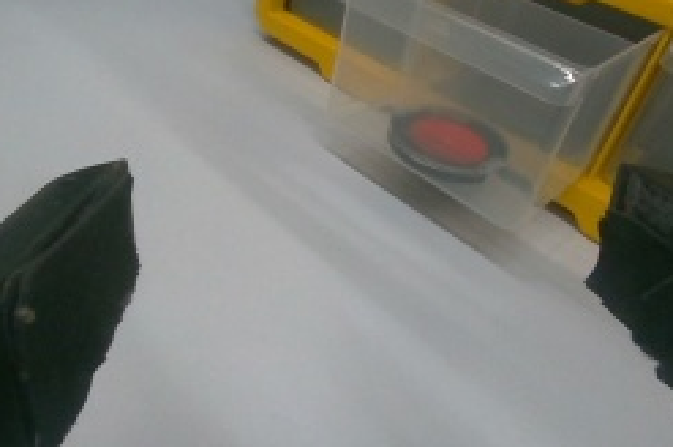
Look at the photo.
real length of the round red-and-black disc - 55 millimetres.
the round red-and-black disc depth from viewpoint - 266 millimetres.
